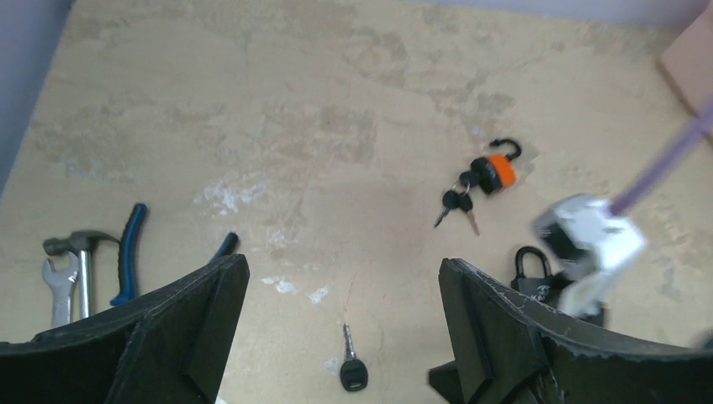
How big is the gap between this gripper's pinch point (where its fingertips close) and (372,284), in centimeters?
25.3

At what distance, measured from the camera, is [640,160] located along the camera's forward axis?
51.2cm

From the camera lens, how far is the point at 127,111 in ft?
1.407

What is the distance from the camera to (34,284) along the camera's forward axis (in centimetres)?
34.5

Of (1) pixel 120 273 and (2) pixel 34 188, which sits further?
(2) pixel 34 188

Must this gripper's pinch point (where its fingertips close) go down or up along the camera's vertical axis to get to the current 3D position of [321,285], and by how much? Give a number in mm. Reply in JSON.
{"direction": "down", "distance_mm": 62}

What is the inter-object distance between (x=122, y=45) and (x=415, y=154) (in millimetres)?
403

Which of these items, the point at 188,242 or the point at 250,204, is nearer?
the point at 188,242

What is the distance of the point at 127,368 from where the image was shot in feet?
0.239

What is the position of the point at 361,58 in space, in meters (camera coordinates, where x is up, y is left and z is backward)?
(0.204, 0.000, -0.509)

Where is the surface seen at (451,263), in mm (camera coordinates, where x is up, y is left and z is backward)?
(-22, -33, -133)

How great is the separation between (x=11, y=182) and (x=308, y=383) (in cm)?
37.5

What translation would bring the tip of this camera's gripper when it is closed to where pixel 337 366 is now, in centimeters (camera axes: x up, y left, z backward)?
(-13.6, 1.6, -20.9)

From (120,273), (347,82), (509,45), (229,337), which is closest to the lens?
(229,337)

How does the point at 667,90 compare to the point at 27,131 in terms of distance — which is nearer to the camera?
the point at 27,131

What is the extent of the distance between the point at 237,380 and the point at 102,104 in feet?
1.161

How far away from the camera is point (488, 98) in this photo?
0.516 m

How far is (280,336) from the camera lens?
0.359 metres

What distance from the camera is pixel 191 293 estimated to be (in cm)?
10.0

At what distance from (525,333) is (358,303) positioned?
1.052 feet

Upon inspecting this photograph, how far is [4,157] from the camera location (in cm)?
38.8

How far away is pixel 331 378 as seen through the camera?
0.352 meters

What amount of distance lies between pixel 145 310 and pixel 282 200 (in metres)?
0.332

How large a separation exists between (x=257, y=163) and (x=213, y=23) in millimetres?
230

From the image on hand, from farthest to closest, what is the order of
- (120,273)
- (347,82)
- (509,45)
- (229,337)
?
(509,45)
(347,82)
(120,273)
(229,337)

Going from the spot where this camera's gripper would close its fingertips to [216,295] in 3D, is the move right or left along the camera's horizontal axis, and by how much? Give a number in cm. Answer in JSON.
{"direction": "left", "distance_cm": 4.0}

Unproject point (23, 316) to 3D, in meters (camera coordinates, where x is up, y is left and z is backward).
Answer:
(-0.105, 0.315, -0.335)
